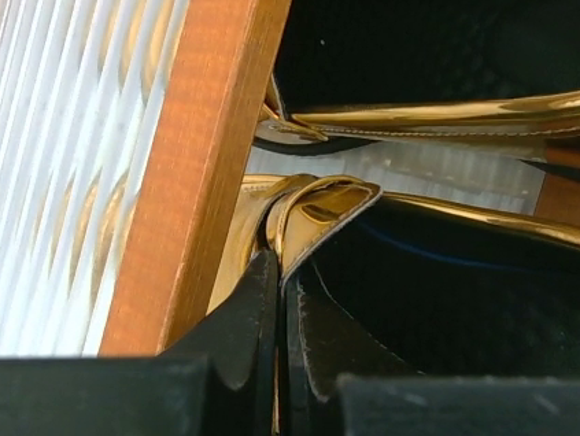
Input: depth of the surface at (402,150)
(Unit: inches)
Output: 9.1 inches
Input: I'm wondering how far the surface at (402,150) is from the surface at (432,270). (Unit: inches)
Output: 3.1 inches
Input: what is distance of the surface at (235,296) to the camera
(Unit: inches)
Output: 4.3 inches
Input: Of the two, the surface at (484,178) and the surface at (432,270), which one is farther back?
Output: The surface at (484,178)
Input: Under 1.3 inches from the camera, the surface at (252,366)? Reply YES or NO.
Output: NO
Input: Is the surface at (475,310) set back farther from the camera than the surface at (143,292)? Reply YES or NO.
Output: YES
Input: distance the surface at (475,310) and the surface at (252,366)
(Unit: inches)
Output: 4.2 inches
